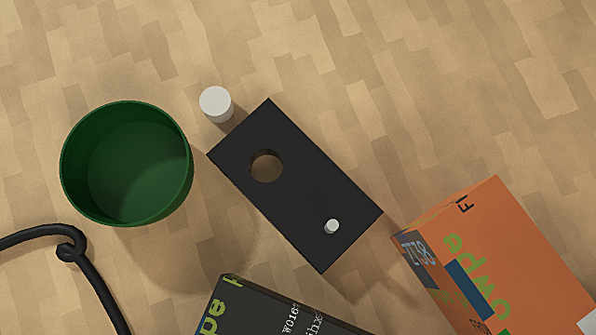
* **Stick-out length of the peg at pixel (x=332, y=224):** 2.0 cm
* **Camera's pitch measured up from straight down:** 12 deg
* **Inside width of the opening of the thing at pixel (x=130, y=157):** 6.4 cm
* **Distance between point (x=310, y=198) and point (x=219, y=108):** 7.3 cm
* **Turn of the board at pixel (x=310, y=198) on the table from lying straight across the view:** 46 deg
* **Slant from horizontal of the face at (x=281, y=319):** 0 deg
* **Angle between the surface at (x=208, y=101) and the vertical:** 90 deg
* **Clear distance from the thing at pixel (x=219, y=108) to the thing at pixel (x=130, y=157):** 1.7 cm
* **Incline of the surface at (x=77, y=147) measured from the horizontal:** 85 deg
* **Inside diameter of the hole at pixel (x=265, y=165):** 1.9 cm
